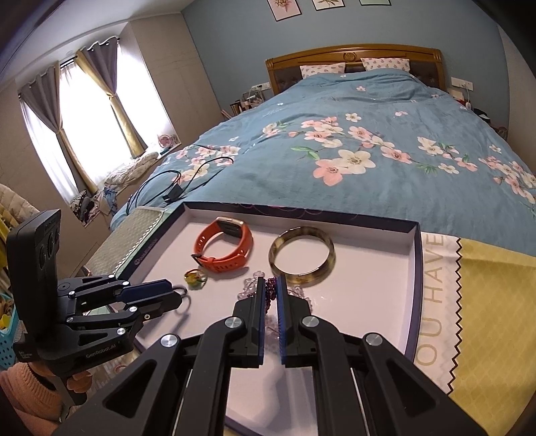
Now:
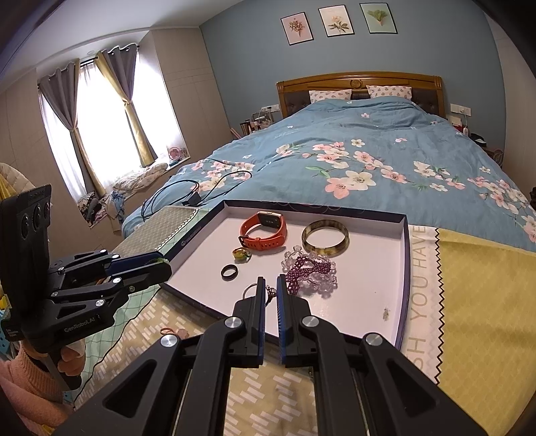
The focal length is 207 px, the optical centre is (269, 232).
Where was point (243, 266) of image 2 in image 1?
[197, 294]
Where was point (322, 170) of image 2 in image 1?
[310, 151]
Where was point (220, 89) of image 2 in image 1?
[207, 71]
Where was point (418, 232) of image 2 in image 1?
[434, 244]
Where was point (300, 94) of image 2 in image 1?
[291, 70]
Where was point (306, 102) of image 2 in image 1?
[297, 78]
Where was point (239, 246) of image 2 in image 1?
[193, 266]
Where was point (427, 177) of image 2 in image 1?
[434, 156]
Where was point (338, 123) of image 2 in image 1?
[331, 98]
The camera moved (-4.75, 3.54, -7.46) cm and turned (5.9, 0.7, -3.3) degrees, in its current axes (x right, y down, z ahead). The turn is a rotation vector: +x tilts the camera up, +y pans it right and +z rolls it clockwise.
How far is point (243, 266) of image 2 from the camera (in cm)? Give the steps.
Match in image 1: (197, 294)
Lens distortion: too large to triangulate
Depth ≈ 26.4 cm
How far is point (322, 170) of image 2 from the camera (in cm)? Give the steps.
Match in image 1: (310, 151)
Lens distortion: too large to triangulate
Depth ≈ 54.2 cm
